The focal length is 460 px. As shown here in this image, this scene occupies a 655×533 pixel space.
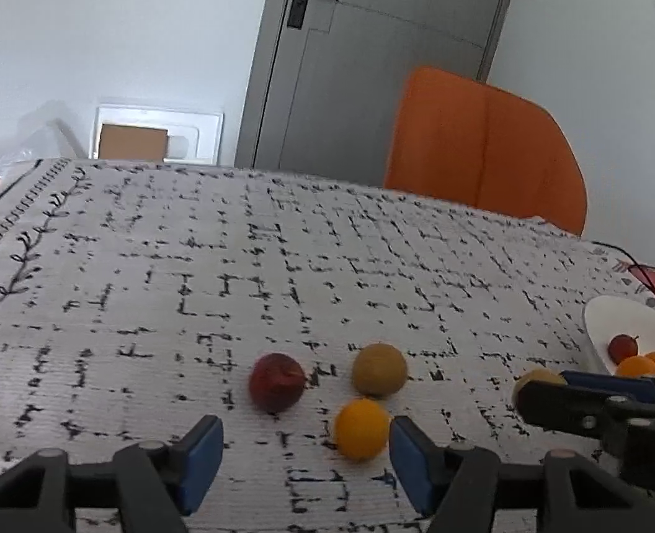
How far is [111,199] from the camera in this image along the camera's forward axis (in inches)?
13.49

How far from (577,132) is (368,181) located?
0.84 m

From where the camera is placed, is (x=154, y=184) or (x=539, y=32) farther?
(x=539, y=32)

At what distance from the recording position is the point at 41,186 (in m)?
0.34

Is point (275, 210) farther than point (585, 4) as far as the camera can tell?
No

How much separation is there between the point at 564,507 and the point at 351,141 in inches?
68.03

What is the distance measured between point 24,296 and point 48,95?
1.55 m

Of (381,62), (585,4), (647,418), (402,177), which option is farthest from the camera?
(381,62)

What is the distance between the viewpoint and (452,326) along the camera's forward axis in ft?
0.94

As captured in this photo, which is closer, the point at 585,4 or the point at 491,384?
the point at 491,384

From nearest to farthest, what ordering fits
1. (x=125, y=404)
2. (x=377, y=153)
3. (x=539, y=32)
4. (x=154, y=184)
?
1. (x=125, y=404)
2. (x=154, y=184)
3. (x=539, y=32)
4. (x=377, y=153)

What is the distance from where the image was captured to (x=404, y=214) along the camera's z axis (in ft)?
1.50

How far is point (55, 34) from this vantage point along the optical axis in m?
1.26

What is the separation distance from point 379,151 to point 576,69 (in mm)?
822

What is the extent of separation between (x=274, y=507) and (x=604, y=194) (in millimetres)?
1262

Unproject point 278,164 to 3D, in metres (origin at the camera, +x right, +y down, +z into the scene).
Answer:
(-0.180, -0.382, 1.701)

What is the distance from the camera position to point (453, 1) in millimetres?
1504

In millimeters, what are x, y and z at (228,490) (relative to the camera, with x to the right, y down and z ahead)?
(-37, 83, 155)

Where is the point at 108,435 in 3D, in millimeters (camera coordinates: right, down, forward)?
(-87, 66, 160)

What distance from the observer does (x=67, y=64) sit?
133.1 centimetres

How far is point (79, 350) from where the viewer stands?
0.627 ft

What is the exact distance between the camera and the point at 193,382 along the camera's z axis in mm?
196

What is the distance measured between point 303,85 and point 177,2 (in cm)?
54.4
